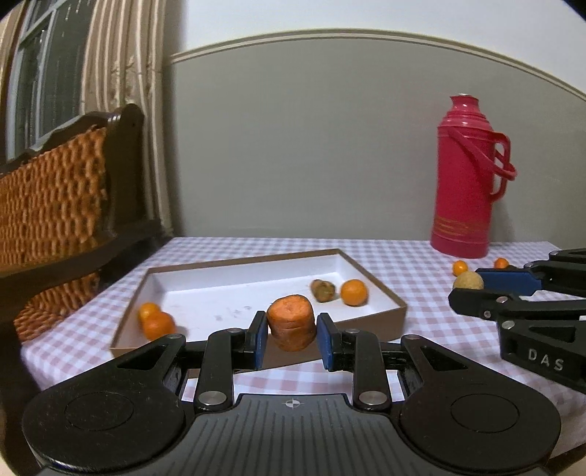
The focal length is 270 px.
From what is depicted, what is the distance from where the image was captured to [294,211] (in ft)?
2.343

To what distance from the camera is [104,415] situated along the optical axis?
0.147ft

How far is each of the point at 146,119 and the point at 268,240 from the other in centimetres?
49.4

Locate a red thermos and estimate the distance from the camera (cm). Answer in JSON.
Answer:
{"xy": [467, 190], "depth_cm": 48.7}

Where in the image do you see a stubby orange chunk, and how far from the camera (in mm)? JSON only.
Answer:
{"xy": [291, 322], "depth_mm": 145}

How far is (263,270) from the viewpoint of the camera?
0.451 m

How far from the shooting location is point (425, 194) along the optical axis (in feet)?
2.117

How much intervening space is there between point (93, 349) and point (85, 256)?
240 mm

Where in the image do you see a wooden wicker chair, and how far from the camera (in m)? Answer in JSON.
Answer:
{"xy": [62, 205], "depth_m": 0.562}

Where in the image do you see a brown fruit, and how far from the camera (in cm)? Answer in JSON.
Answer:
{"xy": [323, 290], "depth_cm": 38.2}

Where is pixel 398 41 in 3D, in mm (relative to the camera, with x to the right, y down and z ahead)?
(277, -552, 516)

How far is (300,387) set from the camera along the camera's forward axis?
243 mm

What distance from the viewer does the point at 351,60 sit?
0.558 meters

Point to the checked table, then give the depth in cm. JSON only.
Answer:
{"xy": [403, 256], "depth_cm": 55.1}

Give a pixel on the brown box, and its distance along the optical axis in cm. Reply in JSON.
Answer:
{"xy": [388, 297], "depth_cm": 33.0}

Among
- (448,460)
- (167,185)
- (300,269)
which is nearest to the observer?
(448,460)

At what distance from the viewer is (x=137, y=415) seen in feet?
0.159

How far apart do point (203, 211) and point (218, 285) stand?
382 millimetres

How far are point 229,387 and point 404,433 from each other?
47 mm

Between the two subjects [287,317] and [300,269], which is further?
[300,269]

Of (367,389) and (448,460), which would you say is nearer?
(448,460)

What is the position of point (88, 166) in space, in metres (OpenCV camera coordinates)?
(-0.537, -0.225, 0.545)

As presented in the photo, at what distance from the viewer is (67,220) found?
1.832 feet
